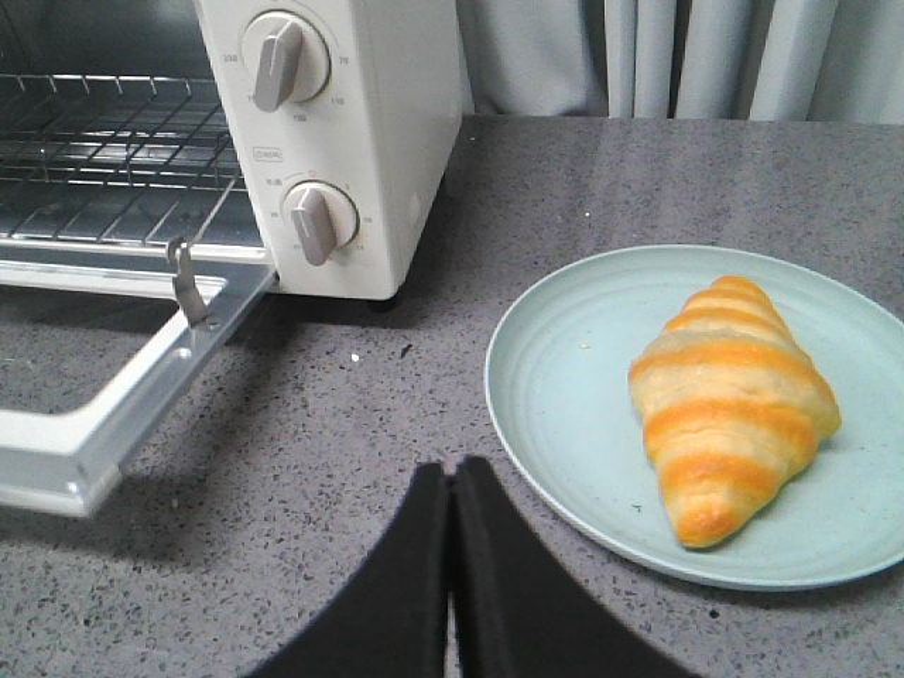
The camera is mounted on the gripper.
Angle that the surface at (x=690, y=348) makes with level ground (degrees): 25 degrees
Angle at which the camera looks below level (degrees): 42 degrees
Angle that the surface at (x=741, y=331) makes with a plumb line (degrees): 74 degrees
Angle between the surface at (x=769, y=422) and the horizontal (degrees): 34 degrees
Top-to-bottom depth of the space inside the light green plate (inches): 0.9 inches
